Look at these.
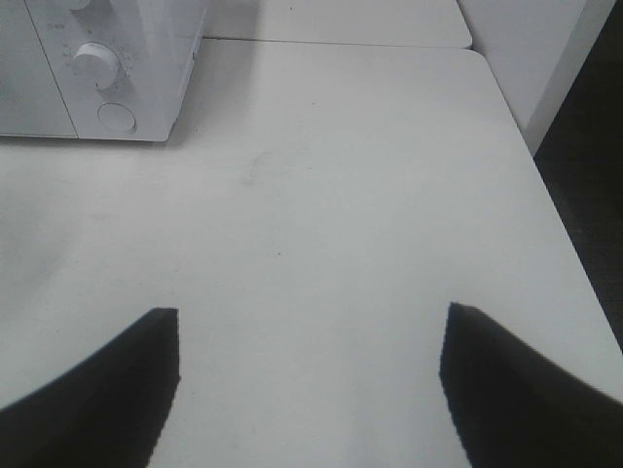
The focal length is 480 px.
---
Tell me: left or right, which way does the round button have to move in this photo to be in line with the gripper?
right
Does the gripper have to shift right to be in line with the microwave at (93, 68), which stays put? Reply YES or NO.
NO
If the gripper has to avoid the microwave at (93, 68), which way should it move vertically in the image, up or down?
down
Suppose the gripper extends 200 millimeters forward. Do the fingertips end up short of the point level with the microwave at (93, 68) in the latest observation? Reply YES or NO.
YES
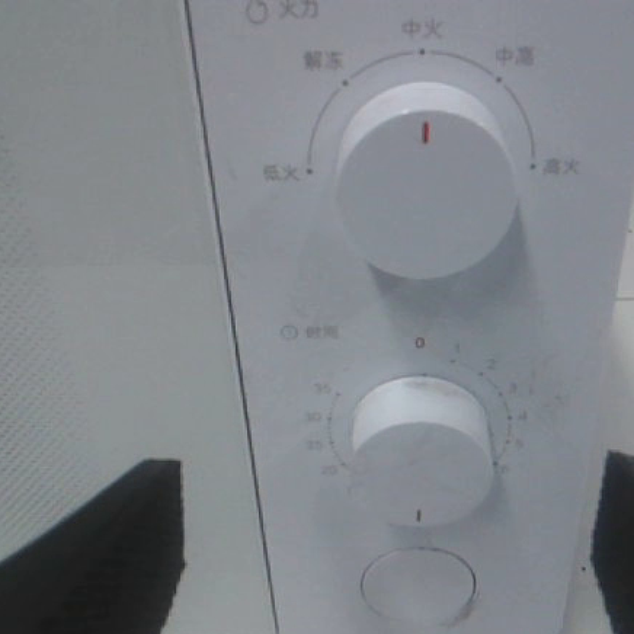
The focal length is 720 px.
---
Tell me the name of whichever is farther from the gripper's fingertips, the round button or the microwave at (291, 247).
the round button
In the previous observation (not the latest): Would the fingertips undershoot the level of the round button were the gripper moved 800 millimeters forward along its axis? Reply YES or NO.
NO
